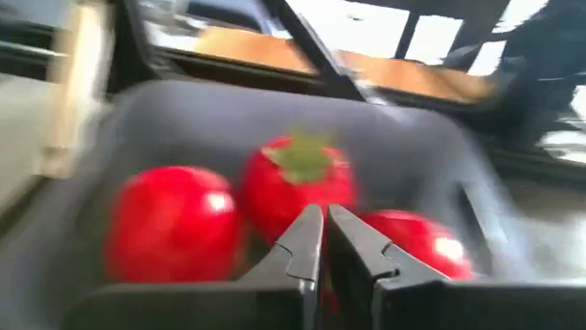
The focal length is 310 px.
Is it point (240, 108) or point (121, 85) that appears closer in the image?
point (240, 108)

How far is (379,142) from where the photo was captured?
0.19 metres

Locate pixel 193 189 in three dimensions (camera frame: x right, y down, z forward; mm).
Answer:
(-44, 11, 140)

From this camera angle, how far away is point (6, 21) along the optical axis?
12.52 inches

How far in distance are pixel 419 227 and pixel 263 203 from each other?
75 mm

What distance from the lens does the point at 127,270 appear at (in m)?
0.13

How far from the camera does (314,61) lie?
0.26 m

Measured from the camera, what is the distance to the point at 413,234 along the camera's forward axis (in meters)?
0.13

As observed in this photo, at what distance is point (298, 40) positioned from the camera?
24.6 centimetres

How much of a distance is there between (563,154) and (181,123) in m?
0.31

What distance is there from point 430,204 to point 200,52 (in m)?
0.26

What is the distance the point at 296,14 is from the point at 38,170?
22.2 centimetres

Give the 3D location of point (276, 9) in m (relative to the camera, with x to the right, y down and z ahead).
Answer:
(-0.013, -0.117, 0.235)

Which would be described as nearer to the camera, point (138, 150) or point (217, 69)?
point (138, 150)

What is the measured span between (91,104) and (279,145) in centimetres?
15.0

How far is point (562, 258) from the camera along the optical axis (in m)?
0.21

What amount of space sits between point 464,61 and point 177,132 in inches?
14.88

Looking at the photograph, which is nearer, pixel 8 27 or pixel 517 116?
pixel 517 116

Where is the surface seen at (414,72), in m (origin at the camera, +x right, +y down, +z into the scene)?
(0.149, -0.113, 0.379)

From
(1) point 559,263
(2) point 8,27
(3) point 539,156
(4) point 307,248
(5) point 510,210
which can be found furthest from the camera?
(2) point 8,27

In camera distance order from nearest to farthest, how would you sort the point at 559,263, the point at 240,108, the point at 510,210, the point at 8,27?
the point at 240,108 → the point at 559,263 → the point at 510,210 → the point at 8,27

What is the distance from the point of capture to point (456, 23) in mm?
522

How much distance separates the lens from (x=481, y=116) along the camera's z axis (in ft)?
0.95
